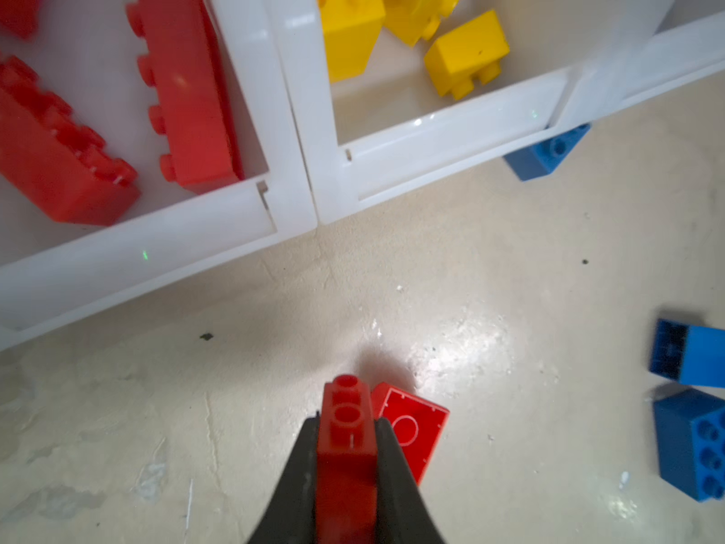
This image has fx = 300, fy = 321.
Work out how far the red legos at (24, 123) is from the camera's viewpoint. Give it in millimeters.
91 millimeters or so.

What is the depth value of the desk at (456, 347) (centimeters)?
The desk at (456, 347) sits about 16 centimeters away.

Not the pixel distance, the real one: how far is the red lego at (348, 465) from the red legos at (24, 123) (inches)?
Straight line: 5 inches.

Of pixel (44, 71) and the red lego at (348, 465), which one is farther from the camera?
That's pixel (44, 71).

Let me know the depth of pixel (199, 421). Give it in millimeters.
Approximately 142 millimeters.

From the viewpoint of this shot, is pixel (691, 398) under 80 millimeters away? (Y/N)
N

